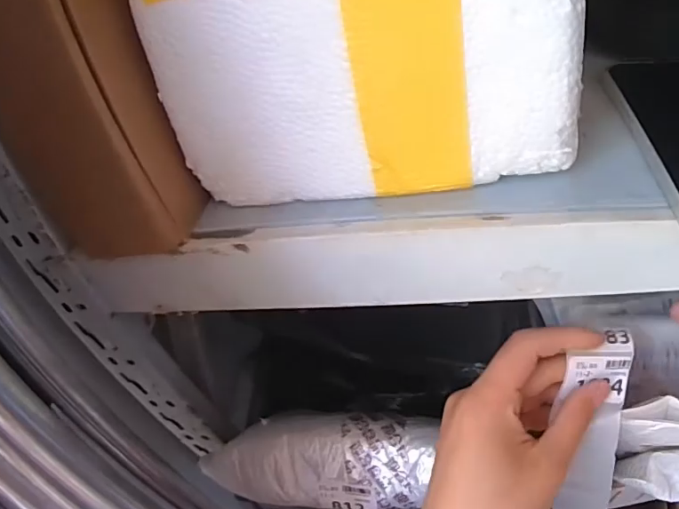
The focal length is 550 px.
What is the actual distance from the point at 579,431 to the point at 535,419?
0.04 metres

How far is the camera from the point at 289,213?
0.27 m

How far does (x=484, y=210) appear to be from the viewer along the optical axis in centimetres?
23.8

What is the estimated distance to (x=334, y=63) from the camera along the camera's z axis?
0.21 meters

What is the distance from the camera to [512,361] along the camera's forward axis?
0.25m

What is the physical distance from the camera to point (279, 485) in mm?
350

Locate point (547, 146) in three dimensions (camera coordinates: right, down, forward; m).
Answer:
(0.088, -0.048, 0.220)

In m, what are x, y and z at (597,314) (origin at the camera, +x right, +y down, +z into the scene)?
(0.178, 0.042, 0.349)

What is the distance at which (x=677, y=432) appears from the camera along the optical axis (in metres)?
0.25

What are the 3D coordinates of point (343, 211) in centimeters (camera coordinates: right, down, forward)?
(0.1, -2.0, 26.0)

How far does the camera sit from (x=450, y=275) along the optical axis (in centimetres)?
25.1

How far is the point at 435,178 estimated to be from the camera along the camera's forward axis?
0.801 ft

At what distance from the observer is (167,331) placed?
45.3 cm
